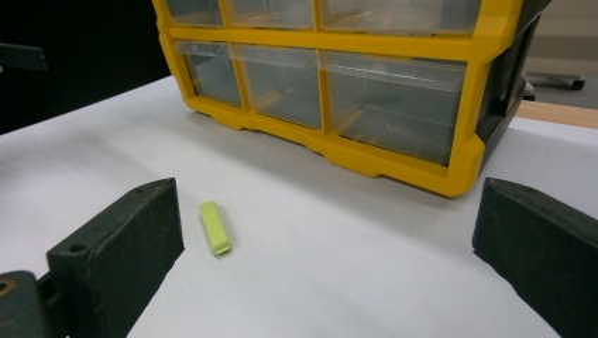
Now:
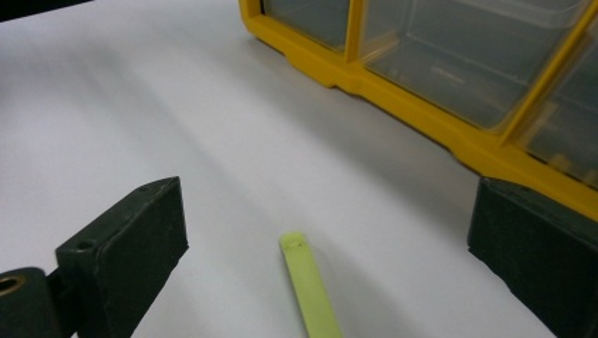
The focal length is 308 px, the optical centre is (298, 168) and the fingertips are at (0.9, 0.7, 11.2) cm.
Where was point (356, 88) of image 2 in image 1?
[253, 125]
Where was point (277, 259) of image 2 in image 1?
[197, 217]
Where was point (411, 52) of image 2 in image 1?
[290, 100]
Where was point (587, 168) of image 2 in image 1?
[372, 137]
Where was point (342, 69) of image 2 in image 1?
[243, 116]
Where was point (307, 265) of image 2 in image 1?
[213, 214]
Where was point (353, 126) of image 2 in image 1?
[253, 147]
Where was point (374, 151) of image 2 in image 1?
[265, 157]
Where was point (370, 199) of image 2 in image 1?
[259, 180]
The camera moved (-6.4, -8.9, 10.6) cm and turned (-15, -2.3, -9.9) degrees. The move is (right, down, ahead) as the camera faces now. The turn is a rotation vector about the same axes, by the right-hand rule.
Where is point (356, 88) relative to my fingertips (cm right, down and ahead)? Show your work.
Same point in image 1: (253, 125)
Lens distortion: small
With the camera's turn undone = (253, 125) rotated by (15, 2.3, 9.9) degrees = (279, 32)
Parallax in x = 279 - 356 = -77 px
Pixels from centre = 279 - 298 = -19 px
Depth = (focal length * move right - pixels from centre * move ahead) / parallax = (308 * (-6.4) - (-19) * 10.6) / (-77) = (-1971.2 - (-201.4)) / (-77) = -1769.8 / (-77) = 23.0 cm
Right of the camera = (x - centre x) * depth / focal length = (356 - 298) * 23.0 / 308 = 4.3 cm
Down from the camera = (y - centre y) * depth / focal length = (88 - 168) * 23.0 / 308 = -6.0 cm
From the fingertips = (right, down, depth) - fingertips = (4.3, -6.0, 23.0) - (0.9, 0.7, 11.2) = (3.4, -6.7, 11.8) cm
If I closed now, would that point be between the fingertips? no
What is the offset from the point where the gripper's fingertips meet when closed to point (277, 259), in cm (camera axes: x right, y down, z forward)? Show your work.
Same point in image 1: (197, 217)
Lens distortion: small
With the camera's turn undone = (197, 217) rotated by (15, 2.3, 9.9) degrees = (211, 119)
Parallax in y = 119 - 259 = -140 px
Pixels from centre = 119 - 168 = -49 px
Depth = (focal length * move down - pixels from centre * move ahead) / parallax = (308 * (-8.9) - (-49) * 10.6) / (-140) = (-2741.2 - (-519.4)) / (-140) = -2221.8 / (-140) = 15.9 cm
Right of the camera = (x - centre x) * depth / focal length = (277 - 298) * 15.9 / 308 = -1.1 cm
Down from the camera = (y - centre y) * depth / focal length = (259 - 168) * 15.9 / 308 = 4.7 cm
From the fingertips = (right, down, depth) - fingertips = (-1.1, 4.7, 15.9) - (0.9, 0.7, 11.2) = (-2.0, 4.0, 4.7) cm
If I closed now, would that point be between the fingertips? no
